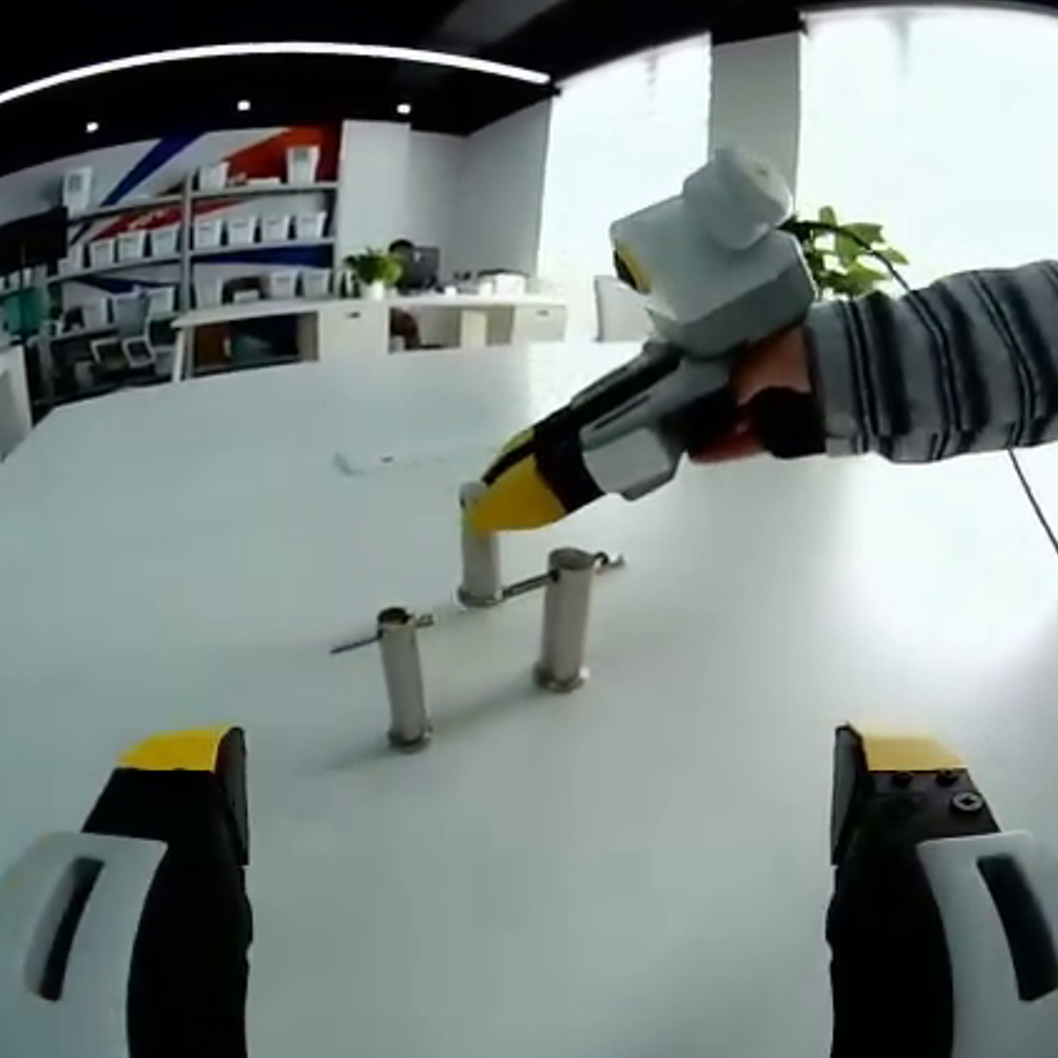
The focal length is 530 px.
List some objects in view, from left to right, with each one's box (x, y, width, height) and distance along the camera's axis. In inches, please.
white storage bin: [150, 225, 30, 33]; 137.0 in
white storage bin: [285, 145, 35, 40]; 155.1 in
white storage bin: [300, 270, 33, 28]; 173.2 in
white cabinet: [300, 300, 88, 60]; 101.5 in
green potted plant: [345, 248, 58, 50]; 116.4 in
metal cylinder: [378, 608, 52, 145]; 7.4 in
computer monitor: [398, 248, 42, 45]; 137.3 in
metal cylinder: [458, 480, 45, 128]; 11.0 in
metal cylinder: [535, 548, 63, 145]; 8.1 in

